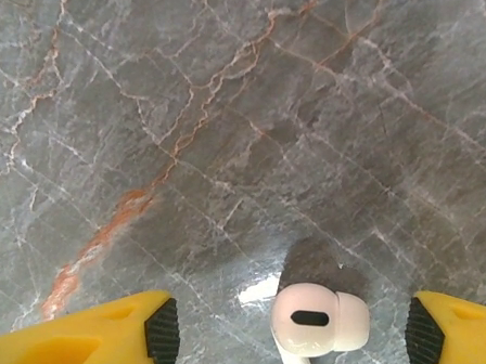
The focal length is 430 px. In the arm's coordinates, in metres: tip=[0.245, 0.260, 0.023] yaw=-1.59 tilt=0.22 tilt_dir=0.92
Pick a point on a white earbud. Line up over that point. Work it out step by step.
White earbud: pixel (314, 319)
Where the gripper would land: (292, 310)
Offset right in the image: about 0.005 m
Offset up in the image: about 0.002 m
Image right, in the arm's axes = (cos(yaw), sin(yaw)) = (cos(-1.59), sin(-1.59)) = (-0.019, -1.000)
Image up, in the arm's axes = (-sin(yaw), cos(yaw)) = (1.000, -0.019)
Move = offset right * image right + offset up * image up = 0.005 * (-0.019, -1.000) + 0.002 * (1.000, -0.019) = (0.002, -0.005) m
Goal = tip + move = (0.245, 0.260) + (0.002, -0.005) = (0.247, 0.255) m
Distance to move = sqrt(0.002^2 + (-0.005)^2) = 0.005 m
Lined up before moving (within 0.02 m)? 0.005 < 0.02, so yes
